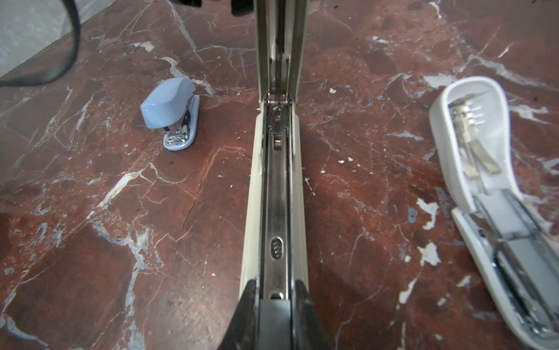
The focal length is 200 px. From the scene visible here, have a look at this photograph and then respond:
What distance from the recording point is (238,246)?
12.5 centimetres

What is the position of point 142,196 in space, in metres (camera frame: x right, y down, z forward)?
(-0.104, 0.015, 0.159)

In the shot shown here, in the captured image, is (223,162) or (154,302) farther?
(223,162)

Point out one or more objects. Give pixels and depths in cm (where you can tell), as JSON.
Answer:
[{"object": "long cream stapler", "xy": [277, 187]}, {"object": "small white stapler", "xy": [484, 181], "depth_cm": 9.7}, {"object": "blue mini stapler", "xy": [169, 111], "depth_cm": 14.7}]

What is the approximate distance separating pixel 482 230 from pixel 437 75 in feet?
0.382

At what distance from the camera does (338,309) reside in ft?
0.330

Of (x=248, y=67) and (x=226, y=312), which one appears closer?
(x=226, y=312)

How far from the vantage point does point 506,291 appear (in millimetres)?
86

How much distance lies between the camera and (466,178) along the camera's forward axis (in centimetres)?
9.8

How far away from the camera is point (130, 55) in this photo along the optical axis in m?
0.270

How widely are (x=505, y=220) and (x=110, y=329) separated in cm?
21.8

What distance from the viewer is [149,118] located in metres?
0.146

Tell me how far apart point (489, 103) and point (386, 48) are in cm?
11.0

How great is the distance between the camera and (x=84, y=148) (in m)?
0.201

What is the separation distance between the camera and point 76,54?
30.8cm

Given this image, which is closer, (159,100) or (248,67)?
(159,100)

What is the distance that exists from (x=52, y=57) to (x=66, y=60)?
49mm

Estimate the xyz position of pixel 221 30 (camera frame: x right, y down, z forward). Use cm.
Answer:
(-6.4, -17.3, 24.9)
